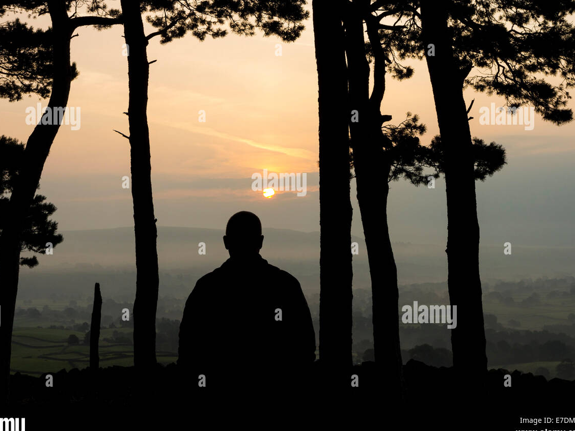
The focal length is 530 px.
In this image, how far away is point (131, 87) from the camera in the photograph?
9.34m

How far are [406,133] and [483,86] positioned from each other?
75.8 inches

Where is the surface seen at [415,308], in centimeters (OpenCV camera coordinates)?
(235, 170, 985)

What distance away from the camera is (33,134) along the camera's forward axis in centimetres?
965

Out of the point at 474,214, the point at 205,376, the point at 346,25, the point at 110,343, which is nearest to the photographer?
the point at 205,376

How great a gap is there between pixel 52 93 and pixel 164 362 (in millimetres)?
53173

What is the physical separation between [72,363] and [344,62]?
190 feet

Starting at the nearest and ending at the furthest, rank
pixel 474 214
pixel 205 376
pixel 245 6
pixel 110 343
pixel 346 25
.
pixel 205 376 → pixel 474 214 → pixel 346 25 → pixel 245 6 → pixel 110 343

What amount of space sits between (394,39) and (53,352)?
64.3 m

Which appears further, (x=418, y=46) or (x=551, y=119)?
(x=418, y=46)

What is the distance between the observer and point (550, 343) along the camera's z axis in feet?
207

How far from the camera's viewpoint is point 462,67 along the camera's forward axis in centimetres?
1145

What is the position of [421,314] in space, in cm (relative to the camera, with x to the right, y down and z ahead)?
(248, 184, 994)

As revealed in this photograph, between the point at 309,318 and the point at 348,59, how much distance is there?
23.3ft

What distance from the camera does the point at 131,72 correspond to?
9346mm

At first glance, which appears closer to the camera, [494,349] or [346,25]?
[346,25]

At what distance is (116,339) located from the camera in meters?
77.5

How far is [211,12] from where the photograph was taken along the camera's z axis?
12.1m

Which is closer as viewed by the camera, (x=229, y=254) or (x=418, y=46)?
(x=229, y=254)

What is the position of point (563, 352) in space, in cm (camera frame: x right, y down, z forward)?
(3155, 1568, 6190)

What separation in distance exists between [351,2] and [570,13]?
4.03 meters

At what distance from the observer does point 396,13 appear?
11008 mm

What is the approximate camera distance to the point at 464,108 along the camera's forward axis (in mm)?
6561
